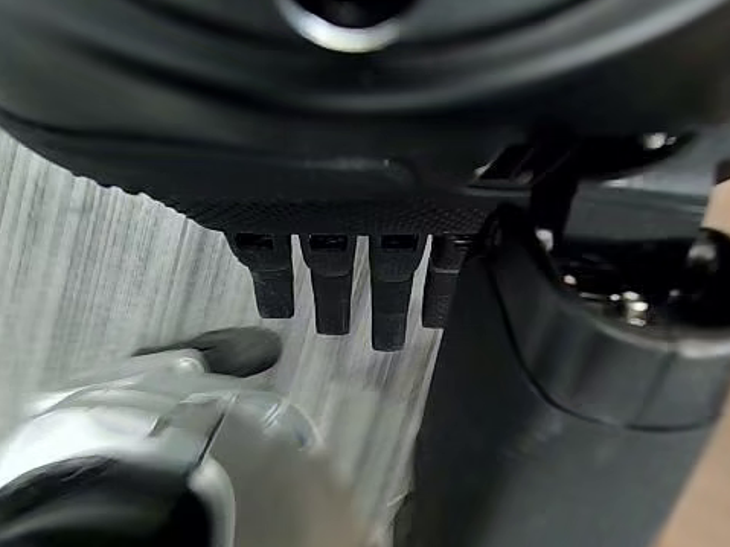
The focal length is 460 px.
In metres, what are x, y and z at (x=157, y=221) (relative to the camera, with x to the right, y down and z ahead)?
(-0.224, -0.055, 0.509)

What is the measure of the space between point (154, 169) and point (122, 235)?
0.501 m

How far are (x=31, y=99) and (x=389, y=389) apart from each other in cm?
55.3

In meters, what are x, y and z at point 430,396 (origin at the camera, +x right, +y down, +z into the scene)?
(0.011, 0.020, 0.074)

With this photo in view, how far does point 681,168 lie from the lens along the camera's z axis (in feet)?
0.178

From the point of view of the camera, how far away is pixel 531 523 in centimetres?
6.4

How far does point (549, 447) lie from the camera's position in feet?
0.193

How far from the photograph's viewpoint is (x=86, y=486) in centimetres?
9.2

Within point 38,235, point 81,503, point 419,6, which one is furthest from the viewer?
point 38,235

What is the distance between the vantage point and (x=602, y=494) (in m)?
0.061

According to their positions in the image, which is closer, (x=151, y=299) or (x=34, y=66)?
(x=34, y=66)

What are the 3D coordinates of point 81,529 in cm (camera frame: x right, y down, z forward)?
(-4.7, 4.2, 7.4)

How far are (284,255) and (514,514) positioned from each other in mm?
93

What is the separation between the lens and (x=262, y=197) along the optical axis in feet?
0.225

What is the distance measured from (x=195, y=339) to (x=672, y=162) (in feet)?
1.708

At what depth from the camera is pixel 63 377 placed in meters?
0.500

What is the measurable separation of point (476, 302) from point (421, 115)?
0.026 m

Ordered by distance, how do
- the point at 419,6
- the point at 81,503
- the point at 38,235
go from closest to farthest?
the point at 419,6
the point at 81,503
the point at 38,235

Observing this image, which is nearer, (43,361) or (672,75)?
(672,75)

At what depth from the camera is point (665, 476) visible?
0.058m

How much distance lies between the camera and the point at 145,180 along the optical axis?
0.066 meters

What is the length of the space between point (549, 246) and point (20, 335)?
59.1cm

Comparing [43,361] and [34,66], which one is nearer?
[34,66]
